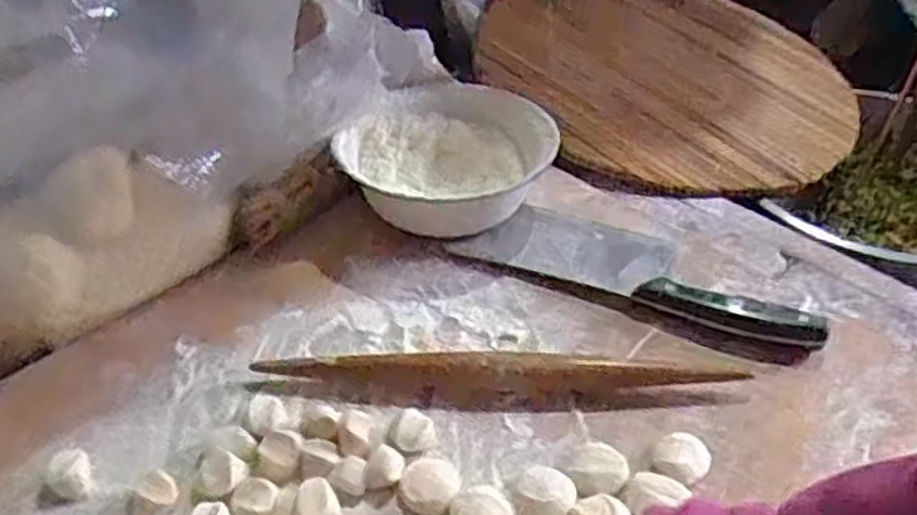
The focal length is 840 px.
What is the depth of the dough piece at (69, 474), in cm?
48.8
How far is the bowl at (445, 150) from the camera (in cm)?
69.9
